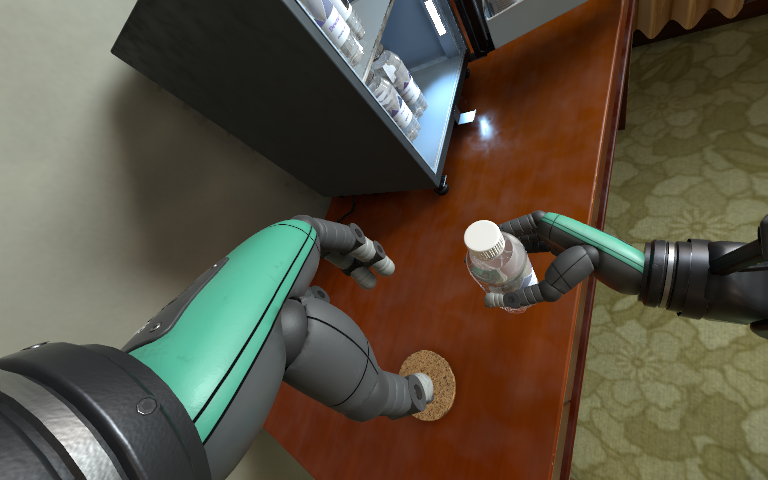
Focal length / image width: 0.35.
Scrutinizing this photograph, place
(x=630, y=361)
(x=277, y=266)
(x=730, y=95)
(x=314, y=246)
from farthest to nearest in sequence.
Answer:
(x=730, y=95) → (x=630, y=361) → (x=314, y=246) → (x=277, y=266)

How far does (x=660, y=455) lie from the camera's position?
0.788m

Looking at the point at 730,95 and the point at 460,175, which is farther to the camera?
the point at 730,95

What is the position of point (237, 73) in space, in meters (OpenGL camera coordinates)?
(-0.203, 0.231, -0.402)

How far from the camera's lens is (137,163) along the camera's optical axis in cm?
51.9

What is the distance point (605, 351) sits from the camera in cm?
93.3

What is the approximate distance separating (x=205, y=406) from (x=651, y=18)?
165.9 centimetres

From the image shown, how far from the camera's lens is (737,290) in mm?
203

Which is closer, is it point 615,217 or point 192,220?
point 192,220

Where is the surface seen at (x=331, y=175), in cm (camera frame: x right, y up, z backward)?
(-11.3, 13.9, -62.7)

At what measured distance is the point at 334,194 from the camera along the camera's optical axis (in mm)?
723

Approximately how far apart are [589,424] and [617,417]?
79mm

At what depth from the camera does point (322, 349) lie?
0.094 meters

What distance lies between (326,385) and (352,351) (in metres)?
0.013

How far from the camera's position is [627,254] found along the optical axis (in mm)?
249

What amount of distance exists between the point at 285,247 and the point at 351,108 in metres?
0.352

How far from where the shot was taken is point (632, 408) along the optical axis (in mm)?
851

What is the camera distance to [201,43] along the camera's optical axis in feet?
1.207

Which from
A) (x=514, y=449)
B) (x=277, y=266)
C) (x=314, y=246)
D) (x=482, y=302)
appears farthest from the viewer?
(x=482, y=302)

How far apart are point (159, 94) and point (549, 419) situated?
80.8 centimetres

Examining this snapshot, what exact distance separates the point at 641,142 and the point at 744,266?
1243 millimetres

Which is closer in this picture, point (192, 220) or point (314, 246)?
point (314, 246)

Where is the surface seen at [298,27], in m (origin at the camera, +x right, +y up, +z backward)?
(-0.091, 0.227, -0.310)
